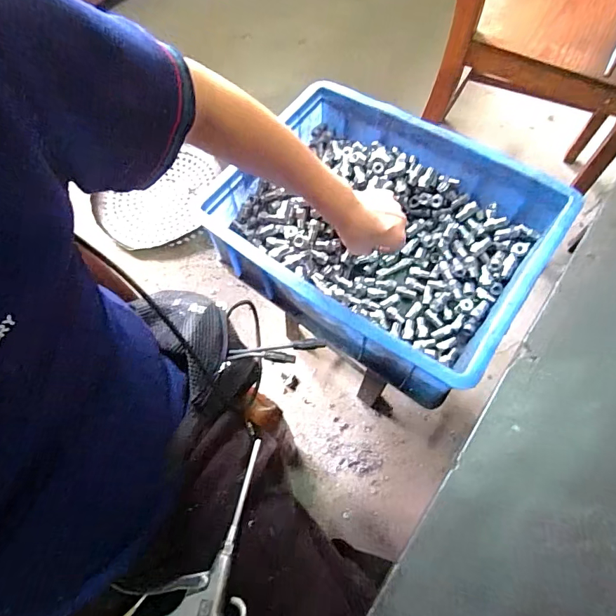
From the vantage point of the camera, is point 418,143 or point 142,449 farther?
point 418,143

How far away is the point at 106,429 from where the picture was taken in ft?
1.164

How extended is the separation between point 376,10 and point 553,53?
1115mm

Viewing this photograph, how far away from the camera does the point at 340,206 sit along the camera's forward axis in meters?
0.452

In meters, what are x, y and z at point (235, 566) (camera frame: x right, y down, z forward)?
(-0.061, 0.212, 0.344)

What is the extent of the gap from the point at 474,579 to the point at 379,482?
591mm

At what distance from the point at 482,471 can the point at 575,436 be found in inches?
3.03

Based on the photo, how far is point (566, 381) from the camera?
34.2cm

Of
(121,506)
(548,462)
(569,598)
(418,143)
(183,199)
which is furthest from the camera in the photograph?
(183,199)

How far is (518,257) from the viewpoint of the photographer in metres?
0.561

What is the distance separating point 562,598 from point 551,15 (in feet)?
3.043

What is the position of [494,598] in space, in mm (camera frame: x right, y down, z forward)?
(118, 186, 279)

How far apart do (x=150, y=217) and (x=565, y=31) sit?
101.7 cm

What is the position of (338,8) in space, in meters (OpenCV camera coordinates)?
(0.119, -1.215, 1.613)

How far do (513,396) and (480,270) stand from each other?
283 mm

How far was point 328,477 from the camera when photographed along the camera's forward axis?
33.34 inches

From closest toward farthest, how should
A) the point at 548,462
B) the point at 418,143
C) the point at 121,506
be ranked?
the point at 548,462 → the point at 121,506 → the point at 418,143

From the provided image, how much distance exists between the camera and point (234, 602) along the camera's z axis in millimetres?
334

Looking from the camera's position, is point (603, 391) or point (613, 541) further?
point (603, 391)

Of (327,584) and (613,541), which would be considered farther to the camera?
(327,584)

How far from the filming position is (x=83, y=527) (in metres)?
0.336

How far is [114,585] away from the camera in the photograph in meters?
0.341

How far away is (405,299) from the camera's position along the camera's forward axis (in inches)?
23.59
